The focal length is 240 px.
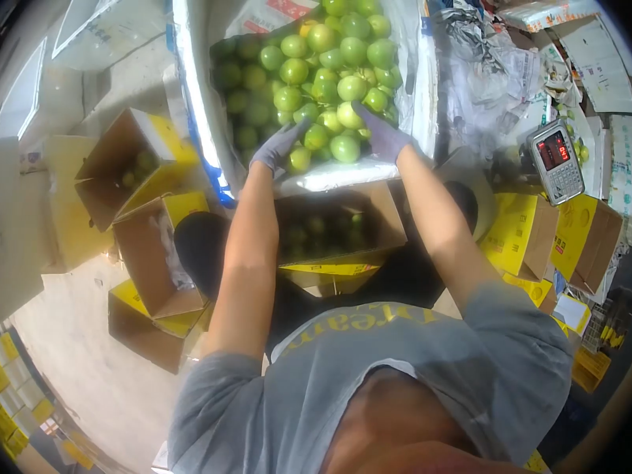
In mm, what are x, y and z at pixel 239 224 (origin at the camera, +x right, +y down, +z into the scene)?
(-113, -19, 344)

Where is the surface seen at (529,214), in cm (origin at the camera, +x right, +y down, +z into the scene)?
(68.6, -6.7, 54.7)

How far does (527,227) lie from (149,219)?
1.18m

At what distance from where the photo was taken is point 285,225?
0.64 meters

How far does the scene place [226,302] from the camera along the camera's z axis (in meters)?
0.26

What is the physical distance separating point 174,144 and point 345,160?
0.51 m

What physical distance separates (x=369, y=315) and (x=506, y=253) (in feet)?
2.24

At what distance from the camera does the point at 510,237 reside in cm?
62.2

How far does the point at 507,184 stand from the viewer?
0.78 meters

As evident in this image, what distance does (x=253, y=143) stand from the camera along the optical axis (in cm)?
50.6

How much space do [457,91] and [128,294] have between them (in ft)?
4.00

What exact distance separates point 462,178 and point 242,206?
651 mm

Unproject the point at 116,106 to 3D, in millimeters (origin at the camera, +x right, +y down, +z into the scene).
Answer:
(-735, -485, 568)

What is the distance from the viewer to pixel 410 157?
389mm

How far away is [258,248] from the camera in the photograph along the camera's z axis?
1.103 feet

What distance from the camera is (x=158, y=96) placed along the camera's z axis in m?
0.60

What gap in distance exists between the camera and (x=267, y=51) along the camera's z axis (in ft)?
1.28

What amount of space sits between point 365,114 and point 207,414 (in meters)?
0.49
